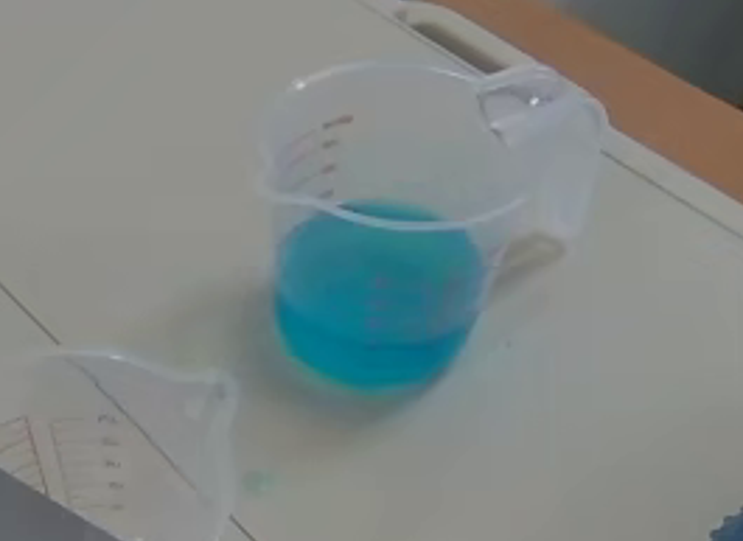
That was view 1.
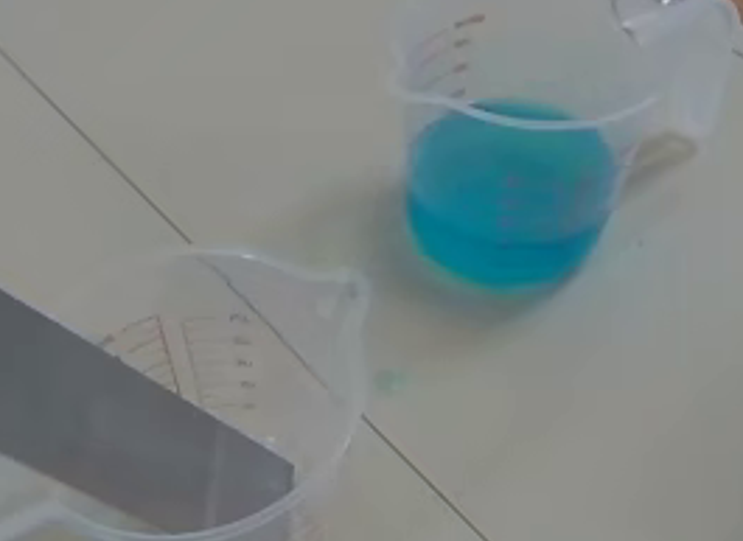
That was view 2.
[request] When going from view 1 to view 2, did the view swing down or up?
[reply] Down.
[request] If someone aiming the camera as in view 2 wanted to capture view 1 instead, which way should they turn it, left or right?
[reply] Right.
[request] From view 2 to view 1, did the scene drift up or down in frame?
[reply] Down.
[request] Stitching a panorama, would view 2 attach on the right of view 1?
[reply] No.
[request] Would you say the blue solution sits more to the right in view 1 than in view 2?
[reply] No.
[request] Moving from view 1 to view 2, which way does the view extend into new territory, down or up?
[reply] Down.
